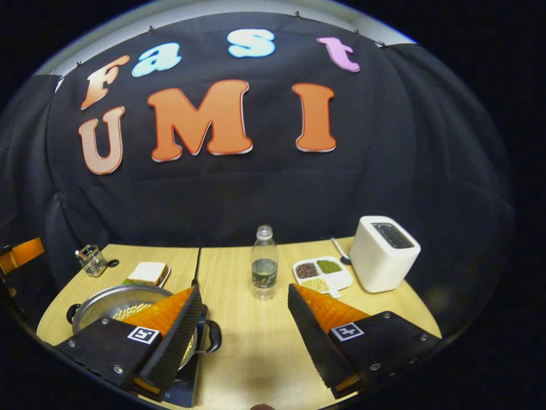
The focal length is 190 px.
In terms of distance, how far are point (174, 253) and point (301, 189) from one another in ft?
1.853

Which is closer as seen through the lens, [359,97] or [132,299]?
[132,299]

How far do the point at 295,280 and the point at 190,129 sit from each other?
2.154ft

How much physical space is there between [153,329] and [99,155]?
2.779 ft

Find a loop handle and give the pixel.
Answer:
[214,336]

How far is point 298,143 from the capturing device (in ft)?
2.087

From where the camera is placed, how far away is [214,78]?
1.591ft

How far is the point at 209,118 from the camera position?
1.759ft

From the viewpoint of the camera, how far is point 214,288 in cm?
44.1

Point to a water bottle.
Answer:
[264,270]

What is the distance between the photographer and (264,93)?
54.1 cm

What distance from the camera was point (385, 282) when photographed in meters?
0.383

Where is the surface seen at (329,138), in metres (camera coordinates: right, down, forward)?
(0.233, -0.296, 0.654)

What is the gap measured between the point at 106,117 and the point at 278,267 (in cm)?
97.4

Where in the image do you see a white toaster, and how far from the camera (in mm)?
(383, 253), 383 mm

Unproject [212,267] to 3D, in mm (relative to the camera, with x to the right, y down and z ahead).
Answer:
(-190, 233, 534)

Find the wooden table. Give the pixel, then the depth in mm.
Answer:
(245, 347), 265 mm

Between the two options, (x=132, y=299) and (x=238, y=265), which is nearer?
(x=132, y=299)

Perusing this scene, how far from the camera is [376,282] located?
1.298ft

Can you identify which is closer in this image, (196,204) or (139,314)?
(139,314)

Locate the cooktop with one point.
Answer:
(180, 390)

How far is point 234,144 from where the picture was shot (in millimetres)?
591

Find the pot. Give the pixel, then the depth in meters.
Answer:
(116, 301), 0.246 meters
